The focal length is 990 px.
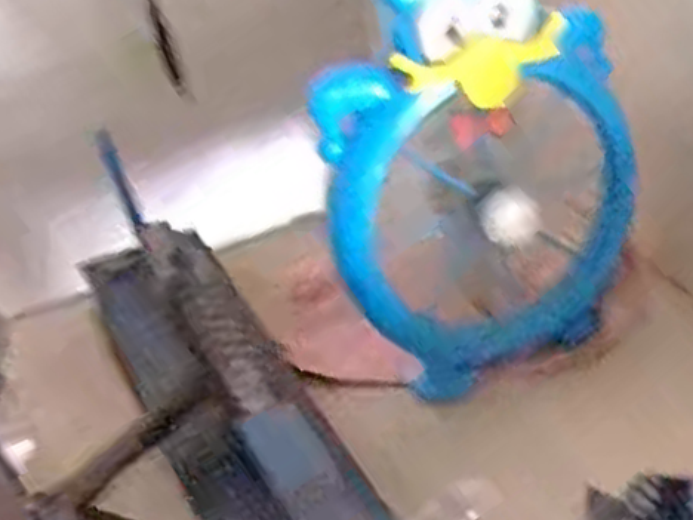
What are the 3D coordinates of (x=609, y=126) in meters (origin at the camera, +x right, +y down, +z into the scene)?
(0.190, -0.097, 0.708)

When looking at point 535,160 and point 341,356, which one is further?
point 341,356

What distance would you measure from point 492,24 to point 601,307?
23.2 cm

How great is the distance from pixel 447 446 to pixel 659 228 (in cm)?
22.9

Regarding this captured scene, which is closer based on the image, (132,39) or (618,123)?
(618,123)

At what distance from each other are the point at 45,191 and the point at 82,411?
0.61m

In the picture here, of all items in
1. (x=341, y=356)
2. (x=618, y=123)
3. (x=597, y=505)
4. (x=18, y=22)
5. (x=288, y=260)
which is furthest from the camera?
(x=18, y=22)

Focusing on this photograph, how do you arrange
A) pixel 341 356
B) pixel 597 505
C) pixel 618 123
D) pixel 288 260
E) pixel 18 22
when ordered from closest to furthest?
1. pixel 597 505
2. pixel 618 123
3. pixel 341 356
4. pixel 288 260
5. pixel 18 22

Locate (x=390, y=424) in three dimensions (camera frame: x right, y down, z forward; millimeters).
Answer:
(34, 125, 759)

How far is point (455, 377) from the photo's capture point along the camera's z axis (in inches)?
29.56

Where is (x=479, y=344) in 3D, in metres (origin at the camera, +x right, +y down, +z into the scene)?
(0.101, 0.064, 0.752)

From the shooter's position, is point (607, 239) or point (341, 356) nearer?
point (607, 239)

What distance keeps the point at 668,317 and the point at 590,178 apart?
0.12 metres

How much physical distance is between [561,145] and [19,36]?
705mm

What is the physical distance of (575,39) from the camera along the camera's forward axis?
2.181 feet

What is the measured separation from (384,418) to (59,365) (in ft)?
0.93

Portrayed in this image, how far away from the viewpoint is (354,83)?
63.9 centimetres

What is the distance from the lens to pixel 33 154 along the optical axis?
4.349 ft

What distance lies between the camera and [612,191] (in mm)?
734

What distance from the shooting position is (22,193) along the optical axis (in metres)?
1.39

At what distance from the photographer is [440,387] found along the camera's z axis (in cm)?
75.2

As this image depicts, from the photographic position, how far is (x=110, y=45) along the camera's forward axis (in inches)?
47.81

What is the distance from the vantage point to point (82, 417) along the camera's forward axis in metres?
0.83
